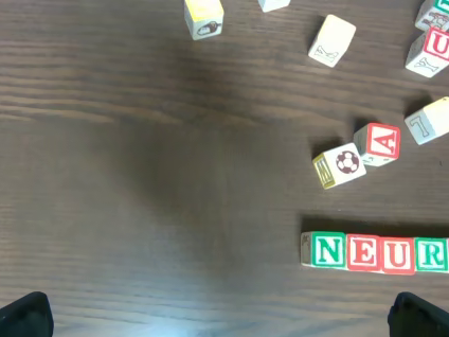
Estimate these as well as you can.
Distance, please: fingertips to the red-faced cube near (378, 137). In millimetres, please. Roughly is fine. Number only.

267

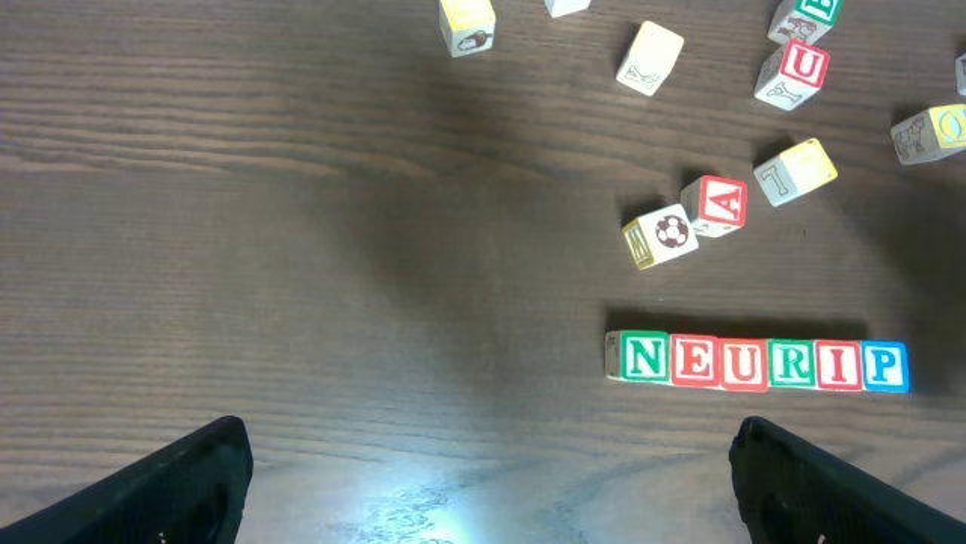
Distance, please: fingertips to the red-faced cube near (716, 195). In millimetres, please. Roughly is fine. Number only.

267

